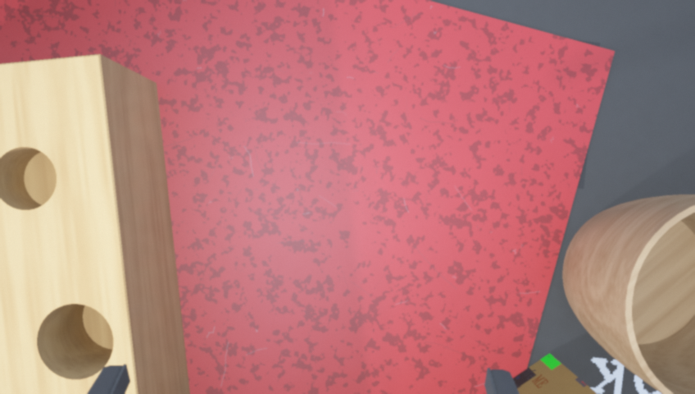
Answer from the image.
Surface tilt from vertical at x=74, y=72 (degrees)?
90

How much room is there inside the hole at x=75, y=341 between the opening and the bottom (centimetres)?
3.4

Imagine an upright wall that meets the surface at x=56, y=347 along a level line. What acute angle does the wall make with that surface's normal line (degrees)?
90

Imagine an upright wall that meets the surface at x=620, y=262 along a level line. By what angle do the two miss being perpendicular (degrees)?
90

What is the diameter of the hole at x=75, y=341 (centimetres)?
2.5

